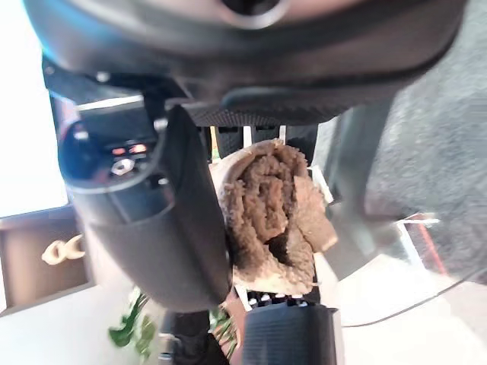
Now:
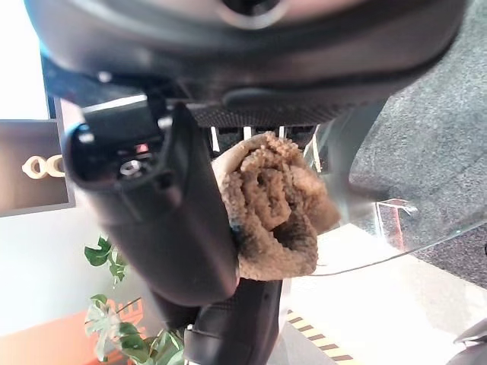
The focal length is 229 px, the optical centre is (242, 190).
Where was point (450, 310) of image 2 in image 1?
out of view
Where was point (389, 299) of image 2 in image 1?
[447, 332]
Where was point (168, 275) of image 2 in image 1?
on the gripper
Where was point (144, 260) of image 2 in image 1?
on the gripper
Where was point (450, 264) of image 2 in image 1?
out of view
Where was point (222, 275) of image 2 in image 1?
on the gripper
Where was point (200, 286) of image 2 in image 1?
on the gripper
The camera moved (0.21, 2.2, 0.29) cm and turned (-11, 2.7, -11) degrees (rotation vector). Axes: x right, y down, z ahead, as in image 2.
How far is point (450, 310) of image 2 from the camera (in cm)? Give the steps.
Match in image 1: out of view, so can't triangulate
Estimated depth ≈ 57.1 cm
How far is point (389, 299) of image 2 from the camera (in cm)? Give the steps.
Match in image 1: (447, 332)
Lens distortion: small
Without the rotation = (447, 332) rotated by (11, -2.7, 11) degrees = (387, 303)
Disparity in y = 303 - 299 = 4 px, too small to triangulate
Estimated depth ≈ 70.9 cm
